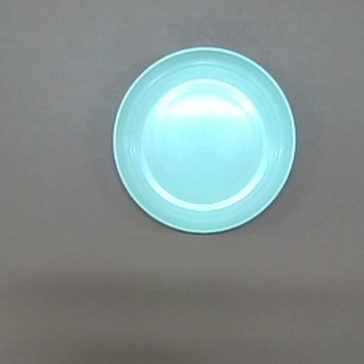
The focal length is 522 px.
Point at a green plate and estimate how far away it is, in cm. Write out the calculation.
Pixel: (206, 140)
Edges: (139, 206), (269, 75)
Size in pixels = sqrt((269 - 139)^2 + (206 - 75)^2) = 185 px
Real size: about 19.7 cm
Depth = focal length * real size / size in pixels = 522 * 19.7 / 185 = 55.6 cm
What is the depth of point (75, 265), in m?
0.612
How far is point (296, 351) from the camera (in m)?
0.630
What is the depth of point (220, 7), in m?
0.562
